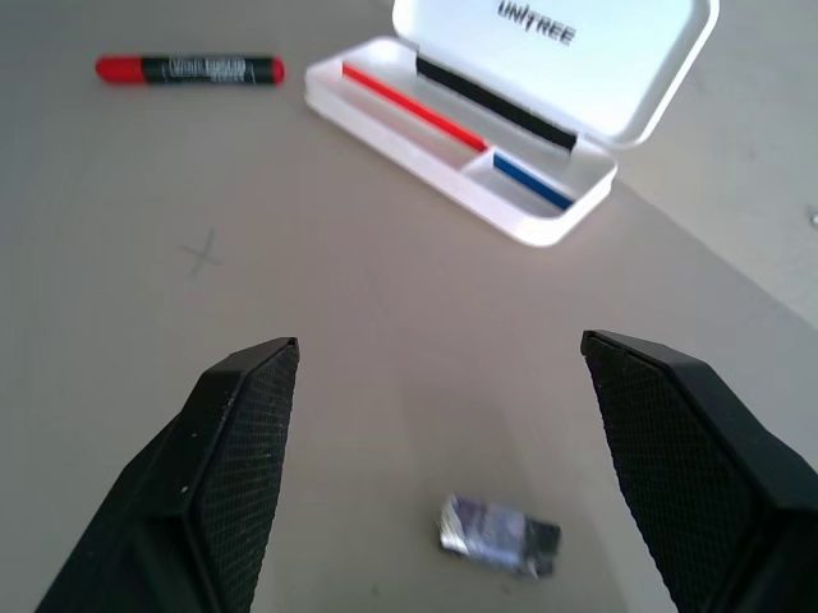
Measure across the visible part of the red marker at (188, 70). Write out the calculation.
Physical size ≈ 12.3 cm
Endpoints: (96, 70), (284, 70)
Apparent size = 284 - 96 = 188 px
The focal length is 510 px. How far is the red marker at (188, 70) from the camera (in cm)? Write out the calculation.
Distance = focal length · physical size / apparent size = 510 · 12.3 / 188 = 33.4 cm
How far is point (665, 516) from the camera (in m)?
0.073
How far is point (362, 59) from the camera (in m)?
0.356
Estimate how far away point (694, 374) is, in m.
0.074
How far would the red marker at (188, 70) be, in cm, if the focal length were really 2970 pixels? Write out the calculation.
Distance = focal length · physical size / apparent size = 2970 · 12.3 / 188 = 194.3 cm
